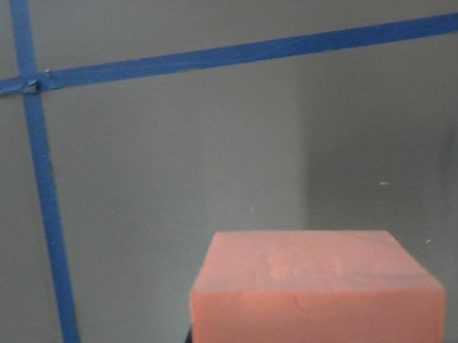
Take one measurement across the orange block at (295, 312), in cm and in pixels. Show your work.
Actual size ~ 5.9 cm
Edge pixels: (191, 312), (443, 312)
Apparent size = 443 - 191 = 252 px
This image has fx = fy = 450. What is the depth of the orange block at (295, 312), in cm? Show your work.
Distance from the camera = focal length * actual size / apparent size = 450 * 5.9 / 252 = 10.5 cm
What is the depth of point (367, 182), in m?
0.24
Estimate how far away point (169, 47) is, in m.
0.24
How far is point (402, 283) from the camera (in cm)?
11.0
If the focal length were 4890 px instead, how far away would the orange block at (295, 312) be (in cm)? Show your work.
Distance from the camera = focal length * actual size / apparent size = 4890 * 5.9 / 252 = 114.5 cm
